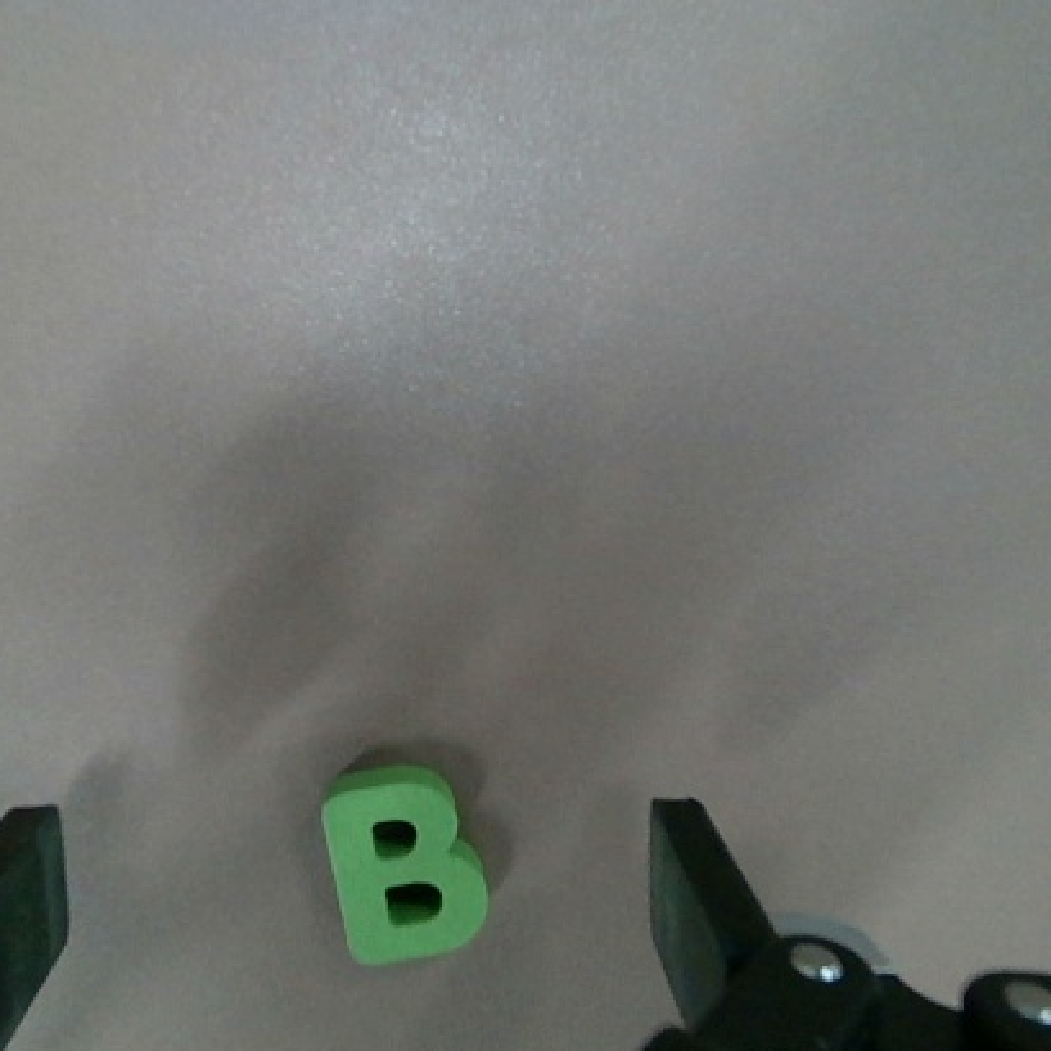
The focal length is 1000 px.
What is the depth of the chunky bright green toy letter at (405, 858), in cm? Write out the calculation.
Real size ~ 3.2 cm
Opposite edges: (387, 770), (425, 954)
Size in pixels = sqrt((425 - 387)**2 + (954 - 770)**2) = 188 px
Distance = focal length * real size / size in pixels = 1000 * 3.2 / 188 = 17.0 cm
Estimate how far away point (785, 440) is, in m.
0.167
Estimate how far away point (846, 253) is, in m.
0.165
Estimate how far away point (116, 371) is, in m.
0.167
